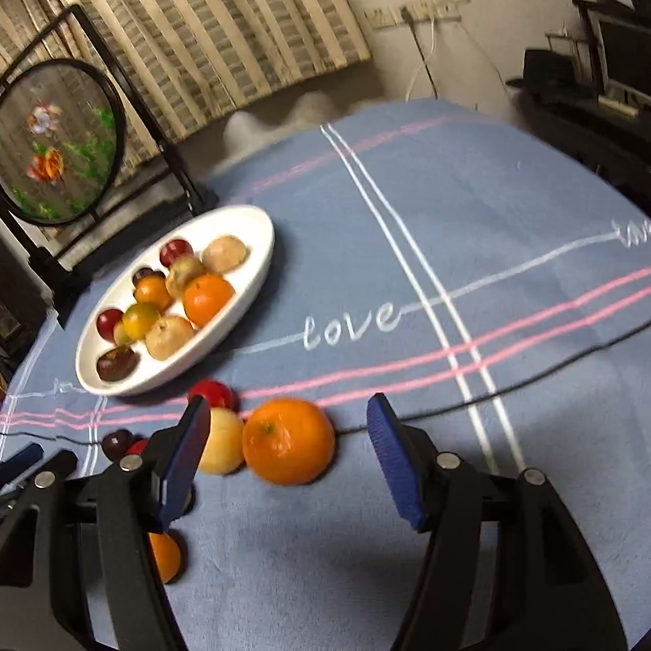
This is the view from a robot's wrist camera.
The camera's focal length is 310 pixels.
Question: narrower than 0.03 meters, the orange? Format: JSON
Answer: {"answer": false}

Question: The white oval plate — depth? (Unit: m) Format: JSON
Answer: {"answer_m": 0.220}

Question: The orange or the black stand: which one is farther away from the camera? Format: JSON
Answer: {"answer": "black stand"}

